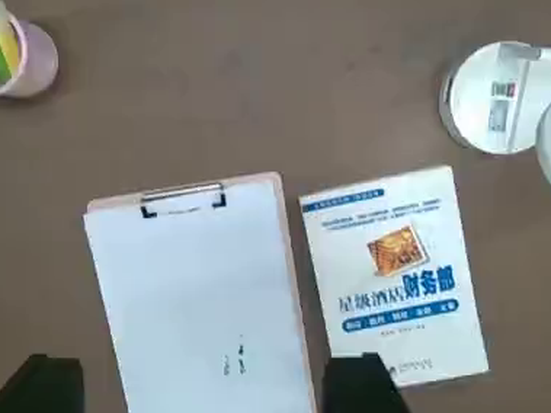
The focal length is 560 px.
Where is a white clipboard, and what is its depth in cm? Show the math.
Position in the image: (195, 259)
Edges: (110, 327), (299, 298)
Span in the image = sqrt((299 - 110)^2 + (327 - 298)^2) = 191 px
True span: about 22.1 cm
Depth = focal length * true span / span in the image = 560 * 22.1 / 191 = 64.8 cm
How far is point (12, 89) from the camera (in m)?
0.56
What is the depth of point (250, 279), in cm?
64.2
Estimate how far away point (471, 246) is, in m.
0.64
